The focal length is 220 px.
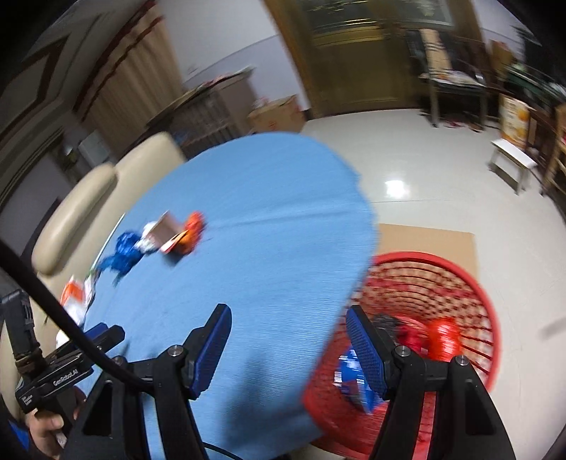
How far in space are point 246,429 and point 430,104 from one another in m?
2.83

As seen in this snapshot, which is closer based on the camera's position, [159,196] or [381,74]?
[159,196]

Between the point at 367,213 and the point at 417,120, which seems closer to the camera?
the point at 367,213

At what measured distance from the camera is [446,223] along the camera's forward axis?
0.84m

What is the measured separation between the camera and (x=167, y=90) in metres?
2.04

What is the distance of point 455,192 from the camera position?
920 millimetres

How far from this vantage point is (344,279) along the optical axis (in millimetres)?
208

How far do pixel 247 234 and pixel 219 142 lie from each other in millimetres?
2131

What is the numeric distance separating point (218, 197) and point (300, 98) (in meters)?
2.30

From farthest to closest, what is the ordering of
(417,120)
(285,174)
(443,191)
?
(417,120), (443,191), (285,174)

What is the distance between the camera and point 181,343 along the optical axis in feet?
0.73

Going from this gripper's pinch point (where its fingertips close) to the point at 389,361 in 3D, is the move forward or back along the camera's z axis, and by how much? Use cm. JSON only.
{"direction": "back", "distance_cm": 6.2}

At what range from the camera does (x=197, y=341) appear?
0.08 m

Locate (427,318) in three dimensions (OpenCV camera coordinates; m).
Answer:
(0.201, 0.098, 0.250)

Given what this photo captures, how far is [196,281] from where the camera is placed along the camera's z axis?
0.28 m

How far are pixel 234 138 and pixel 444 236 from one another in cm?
211.9

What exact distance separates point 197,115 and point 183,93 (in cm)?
93.4

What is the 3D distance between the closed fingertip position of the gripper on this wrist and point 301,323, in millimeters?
71

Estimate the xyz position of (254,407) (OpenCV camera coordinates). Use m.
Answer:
(-0.028, 0.139, 0.153)

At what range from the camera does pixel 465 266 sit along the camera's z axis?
1.012ft

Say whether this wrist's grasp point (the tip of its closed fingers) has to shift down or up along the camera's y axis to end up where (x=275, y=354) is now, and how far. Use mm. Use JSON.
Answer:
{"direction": "down", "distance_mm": 58}

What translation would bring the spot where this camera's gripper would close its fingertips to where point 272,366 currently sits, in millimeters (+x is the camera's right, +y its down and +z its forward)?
(-13, 67, 44)

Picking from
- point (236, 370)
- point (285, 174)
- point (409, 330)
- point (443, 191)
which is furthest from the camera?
point (443, 191)

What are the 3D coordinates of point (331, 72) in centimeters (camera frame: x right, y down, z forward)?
(48.1, -188.9, 170.9)

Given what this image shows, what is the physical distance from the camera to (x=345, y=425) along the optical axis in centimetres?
16.9

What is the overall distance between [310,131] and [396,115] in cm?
93.1

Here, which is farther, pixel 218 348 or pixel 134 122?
pixel 134 122
